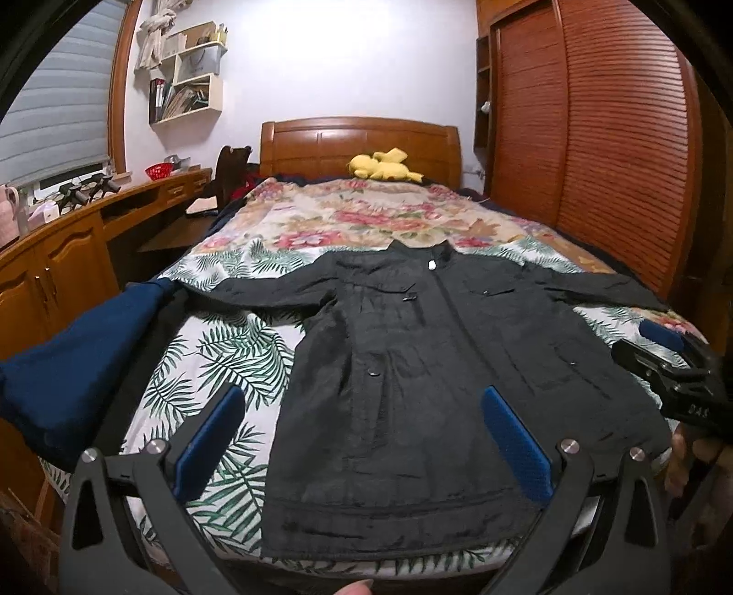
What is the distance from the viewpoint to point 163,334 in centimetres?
33.2

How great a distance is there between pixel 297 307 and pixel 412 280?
0.252 metres

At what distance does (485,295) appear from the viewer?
20.13 inches

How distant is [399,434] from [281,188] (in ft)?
5.128

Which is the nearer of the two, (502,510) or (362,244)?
(502,510)

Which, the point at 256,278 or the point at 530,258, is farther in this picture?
the point at 530,258

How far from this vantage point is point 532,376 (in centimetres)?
30.7

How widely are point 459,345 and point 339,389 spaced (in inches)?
7.51

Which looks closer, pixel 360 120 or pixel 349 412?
pixel 349 412

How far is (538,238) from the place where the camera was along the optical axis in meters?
0.784

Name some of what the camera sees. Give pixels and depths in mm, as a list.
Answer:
- black jacket (412, 366): 328 mm

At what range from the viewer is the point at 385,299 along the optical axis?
497mm

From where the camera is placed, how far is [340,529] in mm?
160

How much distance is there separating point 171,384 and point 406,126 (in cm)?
204.9

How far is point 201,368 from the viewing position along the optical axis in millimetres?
316

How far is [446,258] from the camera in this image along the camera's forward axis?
25.73 inches

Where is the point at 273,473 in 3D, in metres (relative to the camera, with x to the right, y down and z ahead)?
(-0.069, 0.127, 0.179)

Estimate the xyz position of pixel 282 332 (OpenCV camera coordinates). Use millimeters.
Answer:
(-117, 38, 393)
